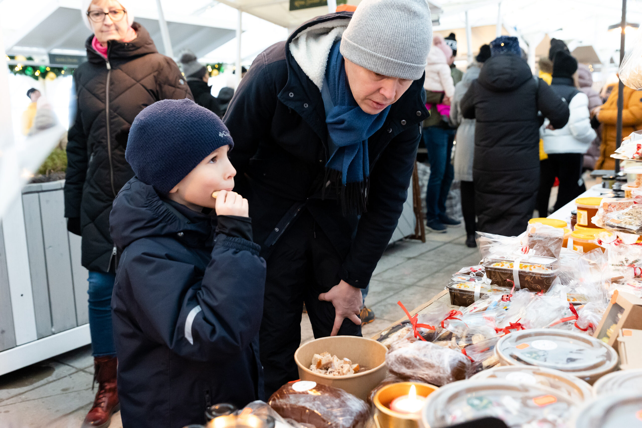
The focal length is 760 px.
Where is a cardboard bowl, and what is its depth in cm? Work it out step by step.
Pixel: (349, 351)
Edges: (294, 355), (386, 368)
Size in pixels = √((386 − 294)² + (368 − 355)²) = 93 px
Real size ≈ 19.1 cm
Depth = focal length × real size / size in pixels = 760 × 19.1 / 93 = 156.1 cm
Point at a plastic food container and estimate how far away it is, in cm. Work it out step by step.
Pixel: (558, 351)
Edges: (497, 344), (617, 360)
Size in pixels = √((617 − 497)² + (360 − 344)²) = 121 px
Real size ≈ 21.1 cm
Depth = focal length × real size / size in pixels = 760 × 21.1 / 121 = 132.5 cm
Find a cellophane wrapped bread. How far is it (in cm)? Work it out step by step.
Pixel: (427, 362)
Edges: (386, 355), (469, 368)
Size in pixels = √((469 − 386)² + (368 − 355)²) = 84 px
Real size ≈ 16.1 cm
Depth = focal length × real size / size in pixels = 760 × 16.1 / 84 = 145.7 cm
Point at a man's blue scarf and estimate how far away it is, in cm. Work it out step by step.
Pixel: (348, 137)
Edges: (338, 40), (357, 212)
Size in pixels = √((357 − 338)² + (212 − 40)²) = 173 px
Real size ≈ 43.3 cm
Depth = focal length × real size / size in pixels = 760 × 43.3 / 173 = 190.2 cm
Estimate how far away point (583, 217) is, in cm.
228.5
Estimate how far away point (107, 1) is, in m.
2.616
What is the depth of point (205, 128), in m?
1.616
